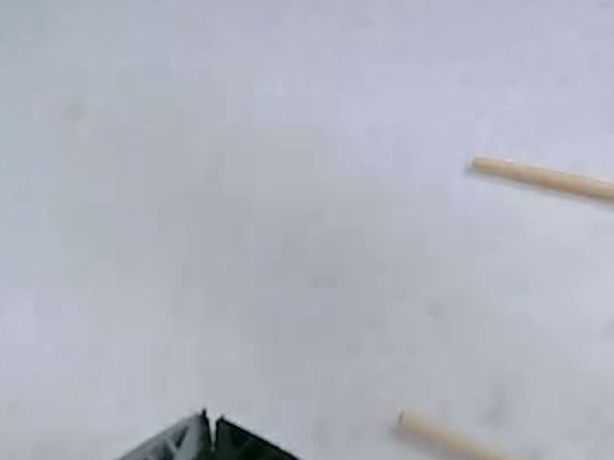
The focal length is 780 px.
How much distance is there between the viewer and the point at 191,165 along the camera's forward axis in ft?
1.100

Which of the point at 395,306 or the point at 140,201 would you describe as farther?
the point at 140,201

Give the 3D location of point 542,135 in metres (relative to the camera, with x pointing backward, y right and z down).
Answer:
(-0.320, 0.092, -0.037)

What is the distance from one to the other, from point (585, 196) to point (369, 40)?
137 millimetres

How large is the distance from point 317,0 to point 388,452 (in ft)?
0.845

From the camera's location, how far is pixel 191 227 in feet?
1.015

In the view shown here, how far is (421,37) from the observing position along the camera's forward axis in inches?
14.88

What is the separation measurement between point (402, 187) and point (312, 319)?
0.233 ft

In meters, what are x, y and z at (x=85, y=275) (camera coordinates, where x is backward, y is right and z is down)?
(-0.297, -0.086, 0.018)

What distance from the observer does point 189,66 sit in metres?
0.386

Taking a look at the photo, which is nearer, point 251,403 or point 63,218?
point 251,403

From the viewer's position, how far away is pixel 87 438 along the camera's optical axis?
0.810 ft

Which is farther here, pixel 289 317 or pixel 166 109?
pixel 166 109

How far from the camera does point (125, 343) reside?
0.272 metres

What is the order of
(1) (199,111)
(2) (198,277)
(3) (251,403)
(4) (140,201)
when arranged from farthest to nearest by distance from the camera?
(1) (199,111) > (4) (140,201) > (2) (198,277) > (3) (251,403)

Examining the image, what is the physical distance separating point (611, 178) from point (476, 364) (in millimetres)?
97

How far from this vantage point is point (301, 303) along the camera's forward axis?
0.275 metres

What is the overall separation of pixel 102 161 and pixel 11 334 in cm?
9.5

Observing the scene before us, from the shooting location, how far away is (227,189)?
12.67 inches

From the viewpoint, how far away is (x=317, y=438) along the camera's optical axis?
0.238 m

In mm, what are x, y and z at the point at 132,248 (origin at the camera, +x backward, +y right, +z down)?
(-305, -69, 7)

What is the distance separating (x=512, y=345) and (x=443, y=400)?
0.030m

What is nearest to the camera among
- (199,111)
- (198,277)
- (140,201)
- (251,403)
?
(251,403)
